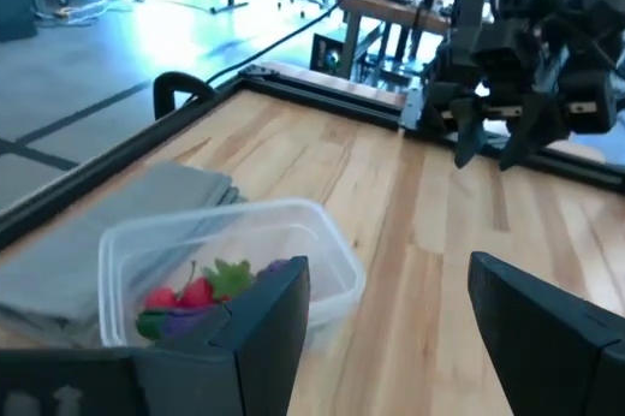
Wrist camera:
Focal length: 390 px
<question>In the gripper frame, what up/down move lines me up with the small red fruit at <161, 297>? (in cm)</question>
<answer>down 12.6 centimeters</answer>
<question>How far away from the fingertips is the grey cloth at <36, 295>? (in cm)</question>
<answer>32.1 centimeters</answer>
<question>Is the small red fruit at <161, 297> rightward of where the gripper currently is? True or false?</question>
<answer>false</answer>
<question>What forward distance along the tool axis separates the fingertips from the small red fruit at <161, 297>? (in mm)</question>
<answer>176 millimeters</answer>
